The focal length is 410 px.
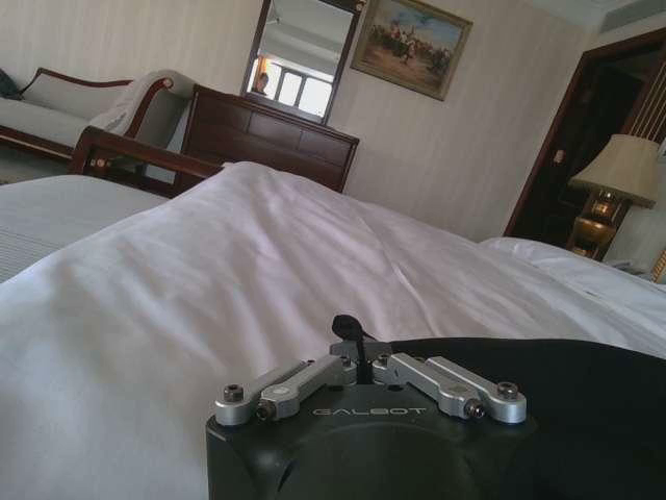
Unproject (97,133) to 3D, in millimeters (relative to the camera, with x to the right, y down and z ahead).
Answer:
(-796, -406, 1353)

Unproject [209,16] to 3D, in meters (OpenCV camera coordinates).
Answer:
(-0.942, -1.782, 3.022)

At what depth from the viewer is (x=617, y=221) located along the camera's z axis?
2464 millimetres

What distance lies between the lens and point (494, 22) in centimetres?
321.3

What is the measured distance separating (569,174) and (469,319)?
3.42 m

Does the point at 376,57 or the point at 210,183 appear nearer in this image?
the point at 210,183

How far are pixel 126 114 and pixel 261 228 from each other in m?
2.38

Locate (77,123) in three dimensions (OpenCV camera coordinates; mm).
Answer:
(-1678, -858, 2632)

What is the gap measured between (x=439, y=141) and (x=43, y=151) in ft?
9.37

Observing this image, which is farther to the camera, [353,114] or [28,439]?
[353,114]

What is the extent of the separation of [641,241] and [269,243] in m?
2.52

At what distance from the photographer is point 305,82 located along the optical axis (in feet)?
10.42

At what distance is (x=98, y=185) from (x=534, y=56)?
135.03 inches

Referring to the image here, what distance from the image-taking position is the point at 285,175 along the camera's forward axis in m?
1.36

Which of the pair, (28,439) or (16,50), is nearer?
(28,439)

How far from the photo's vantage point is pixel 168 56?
10.090 ft

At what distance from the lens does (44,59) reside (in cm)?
299.3

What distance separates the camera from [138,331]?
263 mm

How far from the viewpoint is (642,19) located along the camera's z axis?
2804 millimetres

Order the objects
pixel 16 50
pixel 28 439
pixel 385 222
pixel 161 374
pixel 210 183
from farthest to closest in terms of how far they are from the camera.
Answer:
pixel 16 50, pixel 385 222, pixel 210 183, pixel 161 374, pixel 28 439

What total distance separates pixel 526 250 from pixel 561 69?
2.68 meters

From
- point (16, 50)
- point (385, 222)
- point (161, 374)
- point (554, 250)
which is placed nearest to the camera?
point (161, 374)

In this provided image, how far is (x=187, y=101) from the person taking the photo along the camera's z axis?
284.6 centimetres
